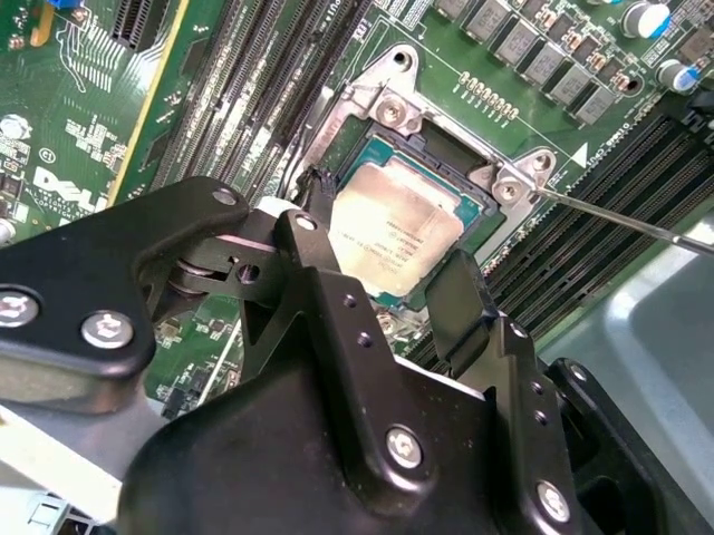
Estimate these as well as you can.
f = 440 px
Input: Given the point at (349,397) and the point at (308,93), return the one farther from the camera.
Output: the point at (308,93)
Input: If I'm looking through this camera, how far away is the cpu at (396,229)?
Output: 15.1 cm
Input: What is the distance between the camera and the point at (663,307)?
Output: 15.8 cm
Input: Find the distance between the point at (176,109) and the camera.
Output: 12.7 cm
